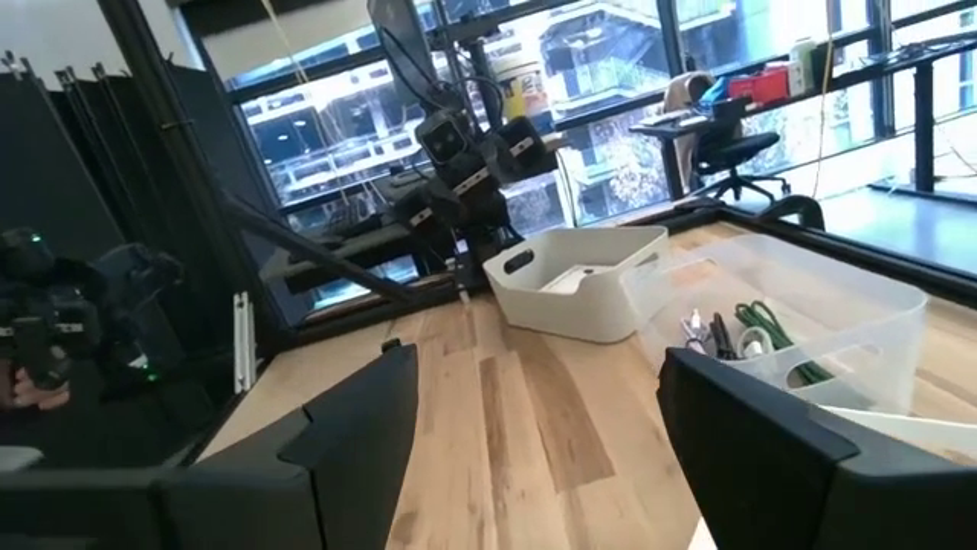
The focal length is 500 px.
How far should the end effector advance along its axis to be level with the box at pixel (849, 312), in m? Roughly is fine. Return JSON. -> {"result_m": 0.29}
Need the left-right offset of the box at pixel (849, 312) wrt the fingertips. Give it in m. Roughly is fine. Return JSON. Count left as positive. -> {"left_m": -0.29}
